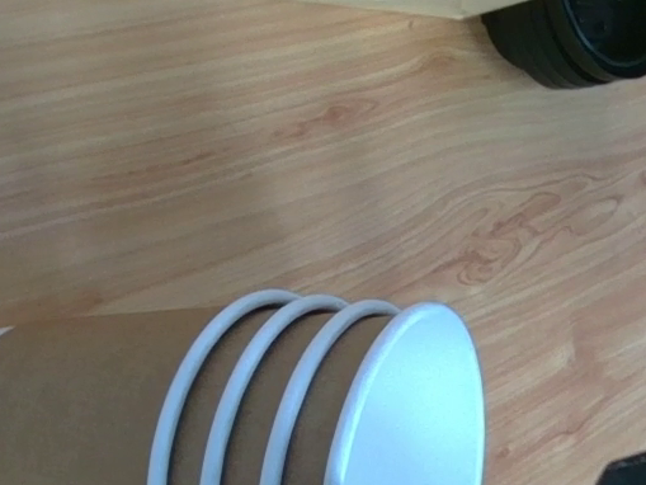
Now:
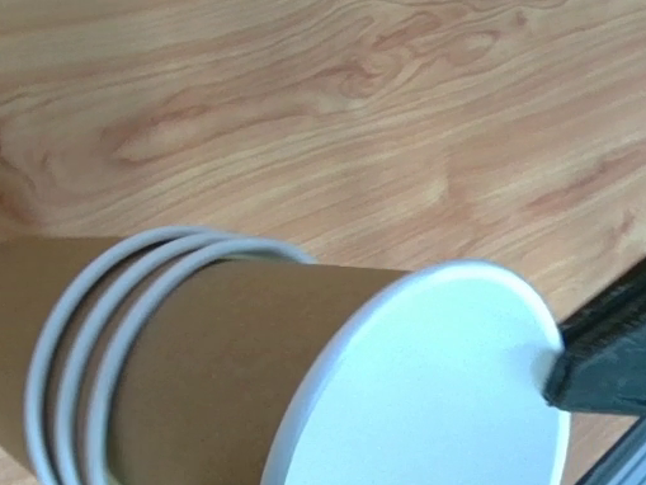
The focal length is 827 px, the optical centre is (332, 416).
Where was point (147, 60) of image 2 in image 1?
[270, 288]
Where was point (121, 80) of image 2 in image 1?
hidden
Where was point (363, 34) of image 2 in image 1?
[480, 225]
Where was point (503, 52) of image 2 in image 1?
[628, 213]
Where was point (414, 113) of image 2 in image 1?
[536, 287]
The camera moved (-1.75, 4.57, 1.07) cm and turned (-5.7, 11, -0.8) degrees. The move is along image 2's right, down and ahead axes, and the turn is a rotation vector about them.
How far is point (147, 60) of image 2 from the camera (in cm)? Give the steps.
Same point in image 1: (270, 288)
Lens distortion: small
Corrected for the turn = (270, 288) rotated by (5.7, -11, 0.8) degrees = (105, 194)
Parallax in y = 194 − 60 = 134 px
Pixels from centre = 194 − 416 = -222 px
Depth = (focal length × move down − pixels from centre × move ahead) ÷ parallax = (827 × 4.57 − (-222) × 1.07) ÷ 134 = (3779.39 − (-237.54)) ÷ 134 = 4016.93 ÷ 134 = 30.0 cm
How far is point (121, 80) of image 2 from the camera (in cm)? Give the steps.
Same point in image 1: hidden, so can't triangulate
Depth by eye ≈ 28.9 cm
